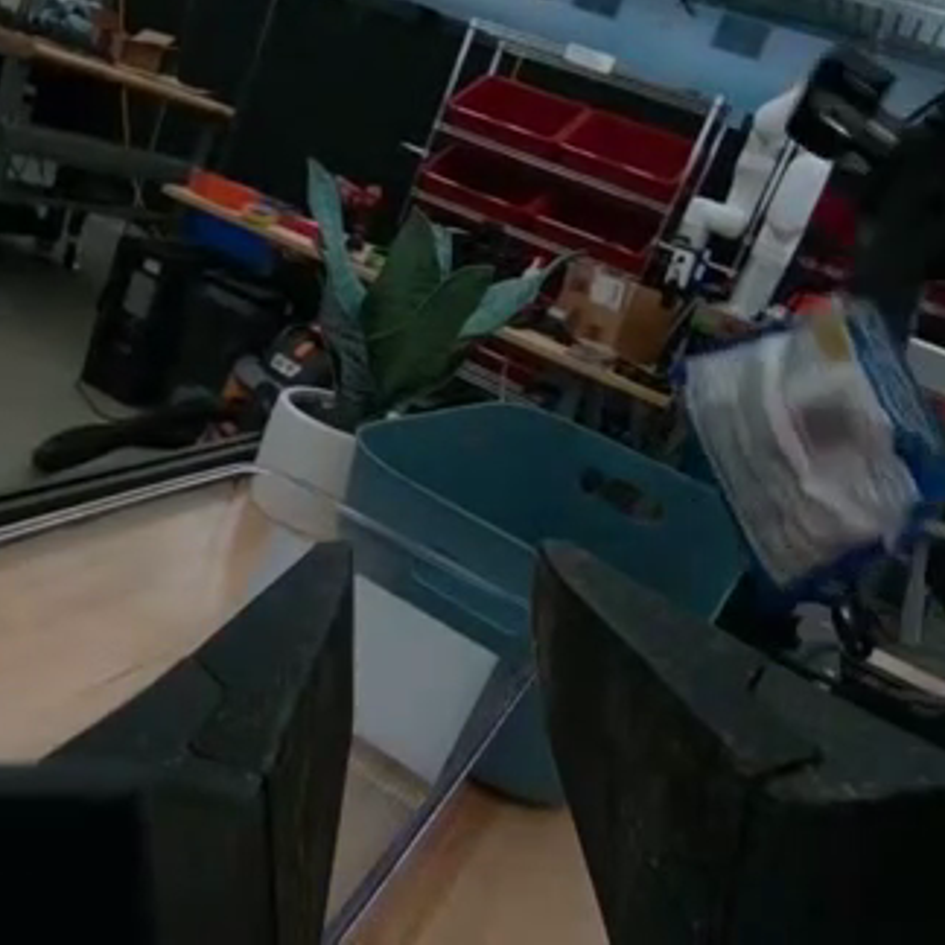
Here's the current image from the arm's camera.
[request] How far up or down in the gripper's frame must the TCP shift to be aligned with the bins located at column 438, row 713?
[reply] down 20 centimeters
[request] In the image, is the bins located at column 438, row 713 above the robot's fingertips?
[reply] no
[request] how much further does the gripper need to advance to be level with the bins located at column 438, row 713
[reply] around 24 centimeters
